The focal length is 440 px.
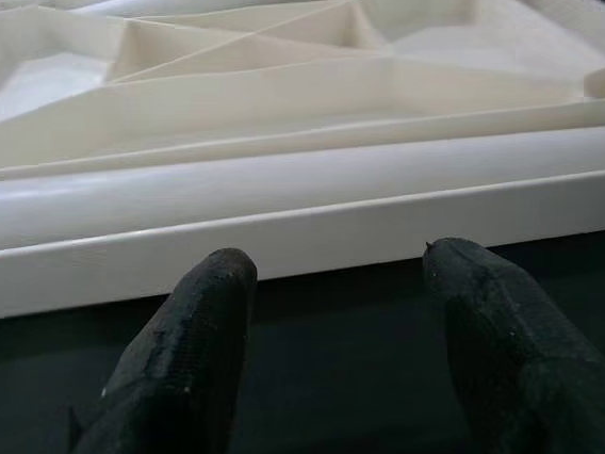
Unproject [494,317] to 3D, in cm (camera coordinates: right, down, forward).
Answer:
(3.0, 1.4, 6.7)

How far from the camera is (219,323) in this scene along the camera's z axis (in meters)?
0.073

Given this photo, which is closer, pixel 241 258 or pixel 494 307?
pixel 494 307

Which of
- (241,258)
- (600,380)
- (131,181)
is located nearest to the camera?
(600,380)

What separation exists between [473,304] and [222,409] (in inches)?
1.78

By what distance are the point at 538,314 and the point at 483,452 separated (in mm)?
24

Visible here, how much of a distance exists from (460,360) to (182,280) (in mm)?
52

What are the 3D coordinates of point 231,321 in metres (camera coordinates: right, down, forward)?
(-0.013, 0.017, 0.079)

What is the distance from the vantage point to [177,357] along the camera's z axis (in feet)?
0.202

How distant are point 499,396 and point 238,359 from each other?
0.047m

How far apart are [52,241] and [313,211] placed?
0.086 m

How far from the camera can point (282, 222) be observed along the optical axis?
0.475 feet

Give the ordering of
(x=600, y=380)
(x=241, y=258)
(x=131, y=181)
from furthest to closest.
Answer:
(x=131, y=181)
(x=241, y=258)
(x=600, y=380)

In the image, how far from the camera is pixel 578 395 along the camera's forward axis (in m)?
0.053

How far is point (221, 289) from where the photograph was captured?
3.04 inches

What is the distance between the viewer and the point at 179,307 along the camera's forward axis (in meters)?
0.069

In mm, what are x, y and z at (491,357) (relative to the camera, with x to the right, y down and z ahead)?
(29, 20, 67)

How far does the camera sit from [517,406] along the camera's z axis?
0.060m

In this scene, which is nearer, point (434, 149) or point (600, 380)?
point (600, 380)

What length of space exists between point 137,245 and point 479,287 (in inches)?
4.45

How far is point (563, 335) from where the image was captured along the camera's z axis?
0.201 feet

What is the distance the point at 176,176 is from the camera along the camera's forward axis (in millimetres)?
148

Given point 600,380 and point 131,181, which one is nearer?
point 600,380
